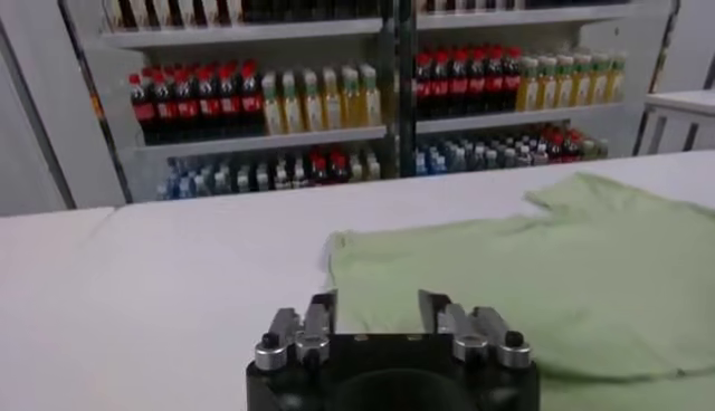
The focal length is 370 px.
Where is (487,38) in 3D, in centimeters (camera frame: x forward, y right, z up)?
(159.8, 56.7, 75.4)

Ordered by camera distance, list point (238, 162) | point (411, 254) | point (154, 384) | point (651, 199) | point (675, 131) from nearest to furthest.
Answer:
point (154, 384), point (411, 254), point (651, 199), point (238, 162), point (675, 131)

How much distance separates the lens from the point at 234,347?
1.182 ft

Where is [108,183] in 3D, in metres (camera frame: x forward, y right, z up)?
(1.920, -1.307, 0.146)

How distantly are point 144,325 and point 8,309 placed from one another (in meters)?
0.179

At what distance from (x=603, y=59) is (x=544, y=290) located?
1.410 metres

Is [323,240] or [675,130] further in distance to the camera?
[675,130]

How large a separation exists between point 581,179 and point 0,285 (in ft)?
2.952

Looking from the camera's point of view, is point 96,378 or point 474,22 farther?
point 474,22

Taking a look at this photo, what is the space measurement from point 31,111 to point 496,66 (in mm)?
2112

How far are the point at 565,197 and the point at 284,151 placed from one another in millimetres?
1207

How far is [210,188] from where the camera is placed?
137.5cm

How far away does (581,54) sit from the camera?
56.85 inches

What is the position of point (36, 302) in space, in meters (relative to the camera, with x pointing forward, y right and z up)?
(0.432, -0.381, -0.107)

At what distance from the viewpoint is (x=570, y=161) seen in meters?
1.520

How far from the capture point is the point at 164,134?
1.299 m

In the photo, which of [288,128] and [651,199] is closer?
[651,199]

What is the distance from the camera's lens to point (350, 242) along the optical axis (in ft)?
1.661

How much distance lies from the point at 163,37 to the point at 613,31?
1.708 m

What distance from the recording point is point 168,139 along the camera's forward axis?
129.6cm

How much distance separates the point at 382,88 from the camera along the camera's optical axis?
1328 mm

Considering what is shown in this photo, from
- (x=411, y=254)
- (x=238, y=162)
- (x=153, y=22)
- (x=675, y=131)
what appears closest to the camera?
(x=411, y=254)

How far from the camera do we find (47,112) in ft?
5.761
